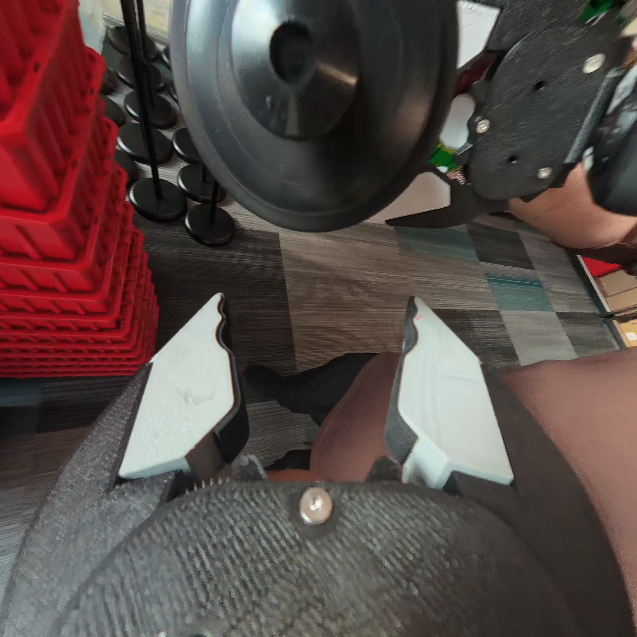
Checking: how far is point (257,167) from my camera right now in inches? Digits only.
Answer:
3.2
Camera distance of point (469,68) in inches? Digits only.
Answer:
5.7
Could you tell me how far apart point (273,349) and point (469,68) really are in inches? Digits only.
Answer:
47.8
camera distance: point (164,337) less than point (273,349)?
Answer:
yes
Which has the larger distance to the camera, point (187,346) or point (278,460)?
Answer:
point (278,460)
